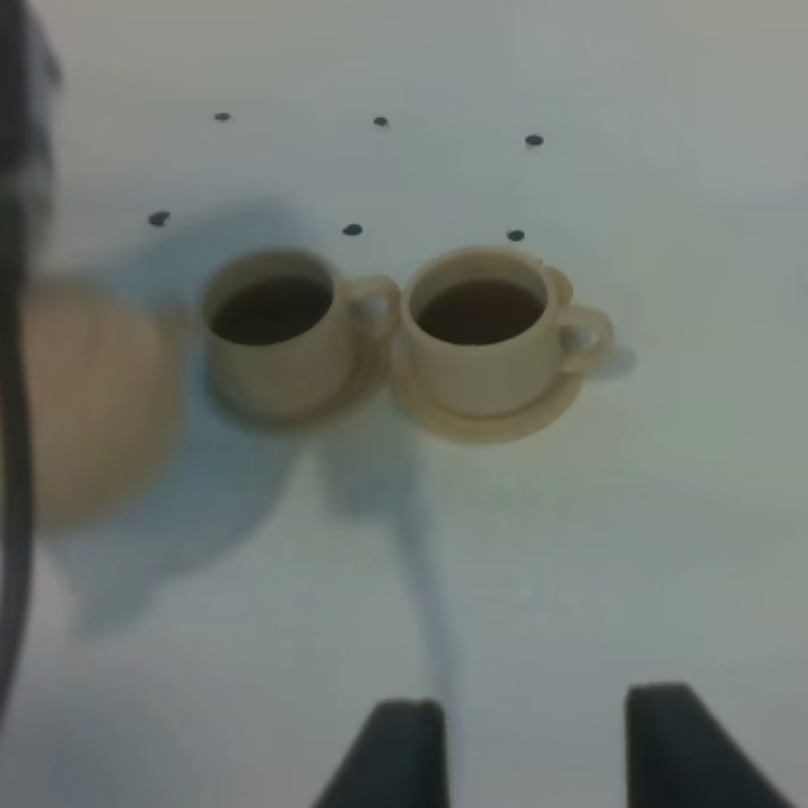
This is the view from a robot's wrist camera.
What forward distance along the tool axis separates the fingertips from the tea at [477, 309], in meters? Approx. 0.307 m
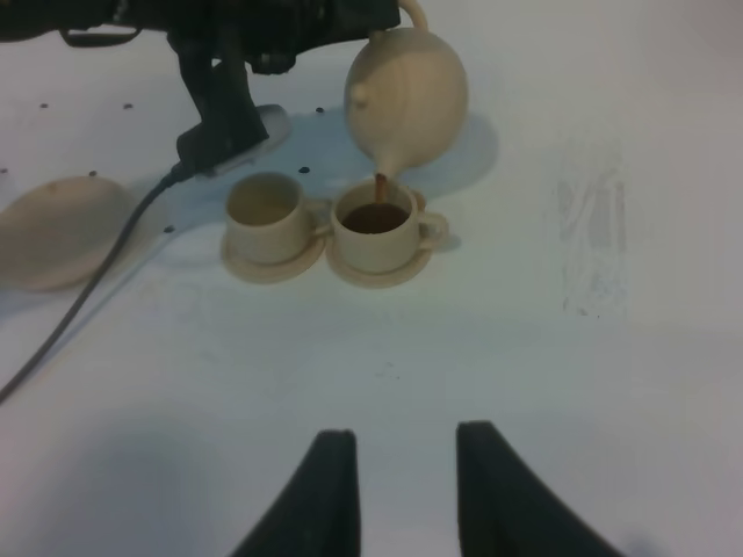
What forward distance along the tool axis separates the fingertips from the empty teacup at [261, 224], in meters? Approx. 0.317 m
